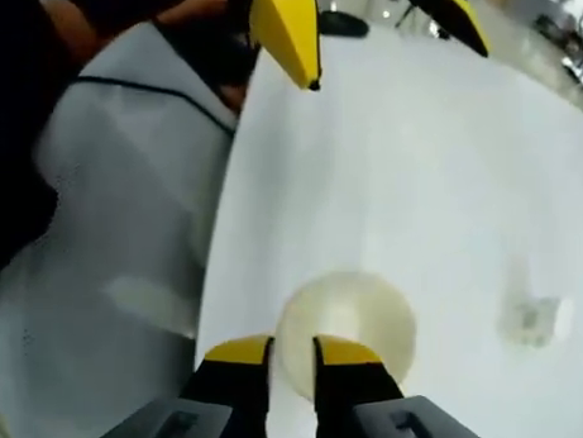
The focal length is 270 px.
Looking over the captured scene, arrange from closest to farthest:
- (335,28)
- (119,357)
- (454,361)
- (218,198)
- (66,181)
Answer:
(66,181), (119,357), (454,361), (218,198), (335,28)

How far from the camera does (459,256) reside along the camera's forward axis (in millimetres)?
246

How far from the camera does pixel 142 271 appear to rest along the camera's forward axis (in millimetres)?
214

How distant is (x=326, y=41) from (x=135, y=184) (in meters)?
0.364

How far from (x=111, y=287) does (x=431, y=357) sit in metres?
0.301

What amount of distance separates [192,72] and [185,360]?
309 millimetres

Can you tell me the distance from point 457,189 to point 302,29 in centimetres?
28.2

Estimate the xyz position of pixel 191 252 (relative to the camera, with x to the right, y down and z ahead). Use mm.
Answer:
(-102, 34, 261)

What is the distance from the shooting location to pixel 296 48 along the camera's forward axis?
71mm

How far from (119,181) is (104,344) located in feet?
0.475

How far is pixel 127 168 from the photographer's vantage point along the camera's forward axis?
0.196m

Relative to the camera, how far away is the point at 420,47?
0.376 m

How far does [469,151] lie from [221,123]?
1.048ft

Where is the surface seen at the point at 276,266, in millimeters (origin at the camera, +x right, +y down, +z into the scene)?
(-14, 44, 244)

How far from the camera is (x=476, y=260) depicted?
0.800 ft

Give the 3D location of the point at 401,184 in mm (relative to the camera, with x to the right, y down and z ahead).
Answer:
(120, -38, 275)

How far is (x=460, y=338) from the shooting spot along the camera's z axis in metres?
0.216

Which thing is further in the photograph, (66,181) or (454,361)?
(454,361)

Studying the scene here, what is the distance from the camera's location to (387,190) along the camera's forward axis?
272 millimetres

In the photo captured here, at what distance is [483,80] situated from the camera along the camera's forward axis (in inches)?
14.02

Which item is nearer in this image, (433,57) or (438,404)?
(438,404)

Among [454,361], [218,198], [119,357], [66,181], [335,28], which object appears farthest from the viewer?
[335,28]

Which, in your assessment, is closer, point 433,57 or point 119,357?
point 119,357
